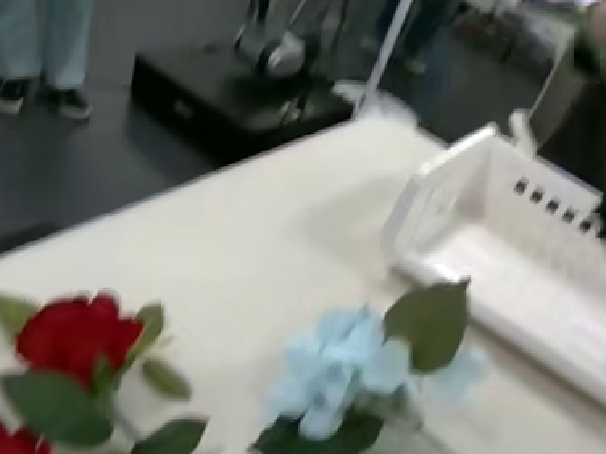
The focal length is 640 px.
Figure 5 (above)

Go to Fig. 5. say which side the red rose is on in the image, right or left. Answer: Left
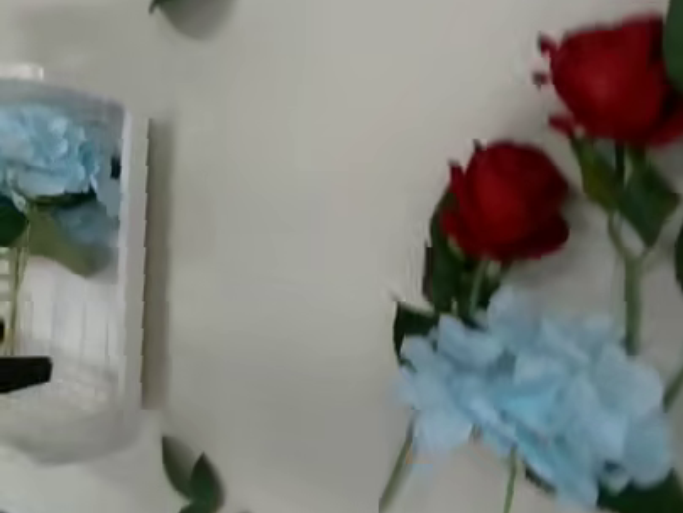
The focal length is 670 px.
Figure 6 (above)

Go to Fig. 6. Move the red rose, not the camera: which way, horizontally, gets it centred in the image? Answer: Left
